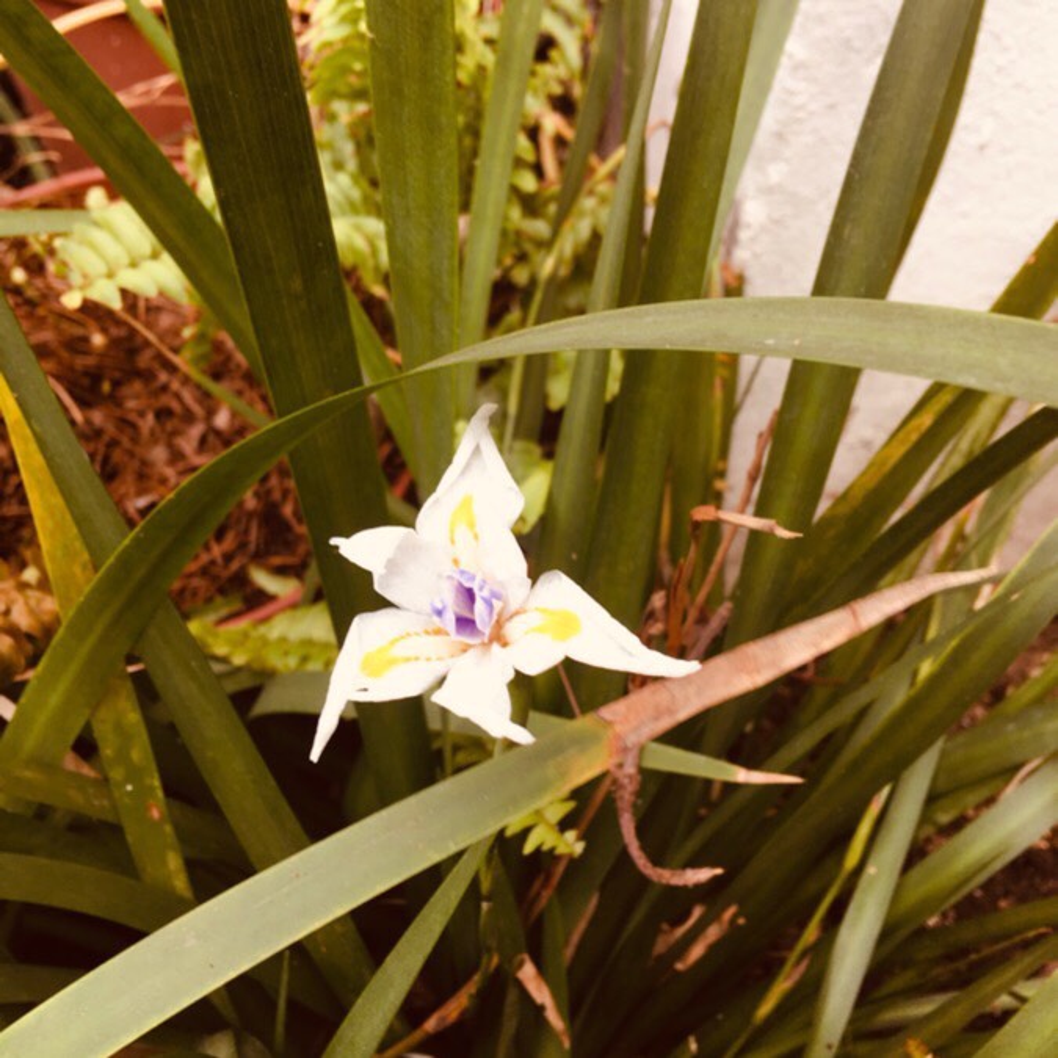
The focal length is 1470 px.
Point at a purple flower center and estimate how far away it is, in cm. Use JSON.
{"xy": [467, 607], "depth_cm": 26.4}
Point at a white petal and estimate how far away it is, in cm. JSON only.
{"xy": [579, 634], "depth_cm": 25.1}
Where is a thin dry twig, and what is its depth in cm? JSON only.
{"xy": [731, 529], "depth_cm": 34.9}
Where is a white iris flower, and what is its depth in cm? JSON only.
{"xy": [471, 605], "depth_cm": 26.4}
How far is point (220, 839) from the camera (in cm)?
37.4
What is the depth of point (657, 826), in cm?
41.0
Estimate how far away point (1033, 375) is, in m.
0.226
